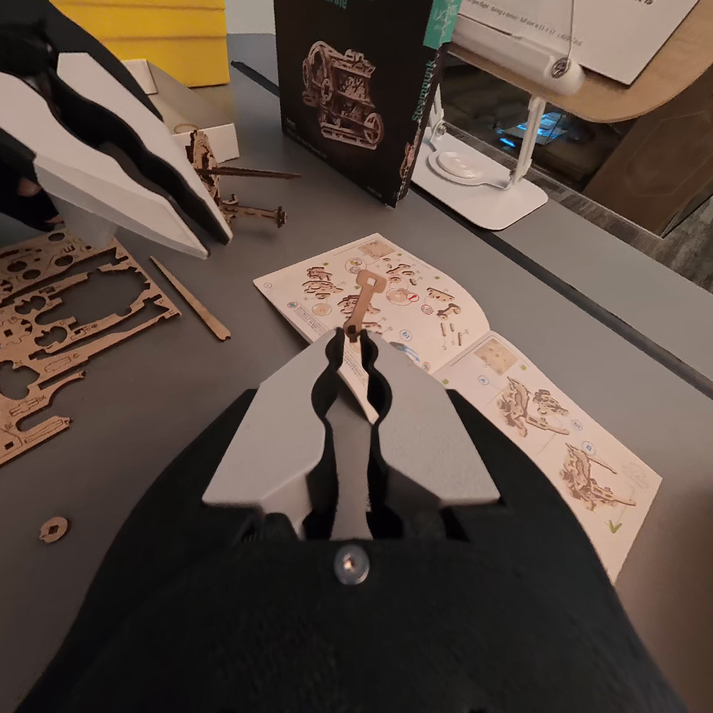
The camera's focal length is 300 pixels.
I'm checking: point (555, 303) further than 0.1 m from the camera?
Yep.
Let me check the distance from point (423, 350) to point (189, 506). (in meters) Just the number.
0.185
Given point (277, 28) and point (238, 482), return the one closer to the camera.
point (238, 482)
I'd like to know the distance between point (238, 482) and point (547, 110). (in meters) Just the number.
4.506
